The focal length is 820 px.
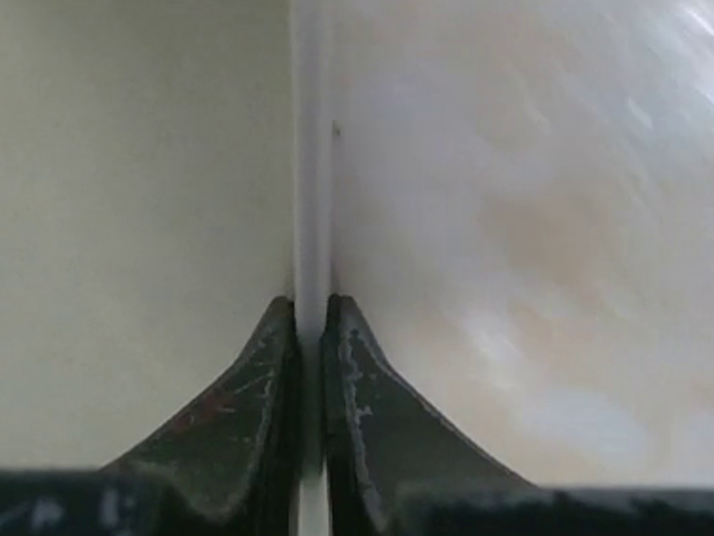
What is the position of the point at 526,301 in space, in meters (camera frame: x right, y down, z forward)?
(0.031, 0.006, 0.151)

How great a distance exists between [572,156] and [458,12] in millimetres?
31

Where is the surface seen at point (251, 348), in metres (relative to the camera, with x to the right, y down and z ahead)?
(-0.015, 0.011, 0.116)

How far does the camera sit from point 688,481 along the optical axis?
16.4 centimetres

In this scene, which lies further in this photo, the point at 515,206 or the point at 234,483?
the point at 515,206

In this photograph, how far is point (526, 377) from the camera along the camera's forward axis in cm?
15.7

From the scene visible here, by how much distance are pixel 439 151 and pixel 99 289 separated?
6.8cm

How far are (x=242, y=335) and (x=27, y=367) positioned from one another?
4.4 centimetres

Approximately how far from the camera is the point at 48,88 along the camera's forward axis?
13.8 centimetres

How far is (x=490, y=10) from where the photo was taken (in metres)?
0.130

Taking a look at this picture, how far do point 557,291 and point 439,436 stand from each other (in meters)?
0.069

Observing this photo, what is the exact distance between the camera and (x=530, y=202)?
0.468 feet

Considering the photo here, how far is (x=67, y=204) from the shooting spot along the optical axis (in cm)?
14.6

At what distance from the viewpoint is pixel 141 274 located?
0.152 m

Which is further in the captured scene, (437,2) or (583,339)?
(583,339)

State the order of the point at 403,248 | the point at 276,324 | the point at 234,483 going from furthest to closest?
the point at 403,248 > the point at 276,324 > the point at 234,483

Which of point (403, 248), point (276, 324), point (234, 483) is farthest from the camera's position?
point (403, 248)

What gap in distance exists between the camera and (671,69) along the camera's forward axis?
5.18 inches

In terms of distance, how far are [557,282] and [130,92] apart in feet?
0.269

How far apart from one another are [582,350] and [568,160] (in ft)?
0.121

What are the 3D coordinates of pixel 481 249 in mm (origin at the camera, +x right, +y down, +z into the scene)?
(22, -3, 147)

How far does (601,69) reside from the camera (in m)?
0.132
